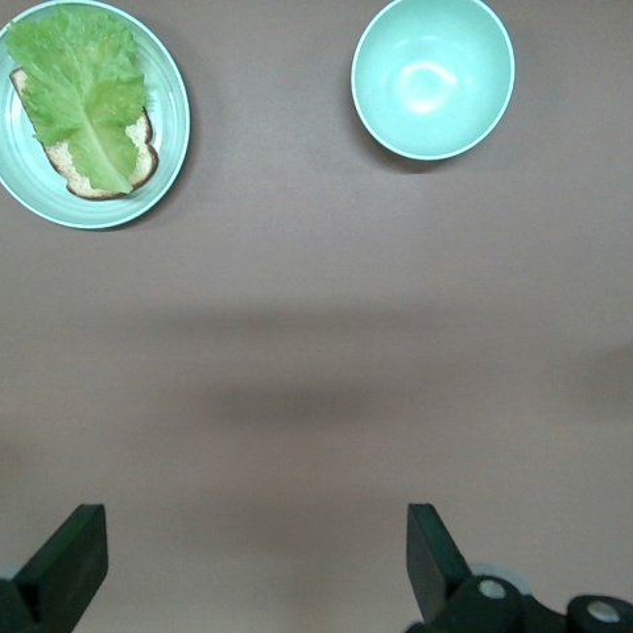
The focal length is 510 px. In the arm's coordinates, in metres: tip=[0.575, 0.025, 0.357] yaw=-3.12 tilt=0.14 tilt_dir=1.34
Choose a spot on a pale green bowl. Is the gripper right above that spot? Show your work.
Pale green bowl: at (433, 75)
Going straight down, the gripper lands at: (292, 302)
Offset right in the image: about 0.132 m
Offset up in the image: about 0.208 m
Image right, in the arm's axes = (cos(yaw), sin(yaw)) = (cos(-3.12), sin(-3.12)) = (-1.000, -0.022)
Image up, in the arm's axes = (-sin(yaw), cos(yaw)) = (0.022, -1.000)
Move = offset right * image right + offset up * image up = 0.132 * (-1.000, -0.022) + 0.208 * (0.022, -1.000) = (-0.127, -0.211) m
Goal = tip + move = (0.575, 0.025) + (-0.127, -0.211) = (0.448, -0.186) m
Length of the move = sqrt((-0.127)^2 + (-0.211)^2) = 0.246 m
Lined up (within 0.02 m)? 0.246 >= 0.02, so no
